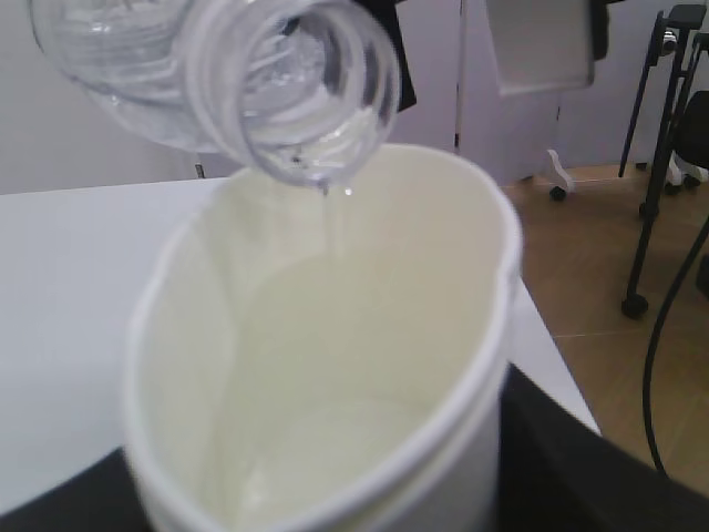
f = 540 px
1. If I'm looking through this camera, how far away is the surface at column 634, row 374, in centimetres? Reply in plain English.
Relative to the camera, the surface at column 634, row 374 sits at a depth of 119.1 centimetres.
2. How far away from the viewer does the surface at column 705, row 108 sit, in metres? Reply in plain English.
The z-distance from the camera to the surface at column 705, row 108 is 1.185 metres.
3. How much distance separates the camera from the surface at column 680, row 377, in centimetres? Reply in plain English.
The camera is separated from the surface at column 680, row 377 by 117.6 centimetres.
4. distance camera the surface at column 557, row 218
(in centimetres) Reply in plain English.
The distance from the camera to the surface at column 557, row 218 is 173.5 centimetres.
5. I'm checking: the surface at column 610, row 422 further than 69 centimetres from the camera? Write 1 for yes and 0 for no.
1
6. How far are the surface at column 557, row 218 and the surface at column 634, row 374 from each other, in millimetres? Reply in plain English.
A straight line from the surface at column 557, row 218 to the surface at column 634, row 374 would be 656 millimetres long.
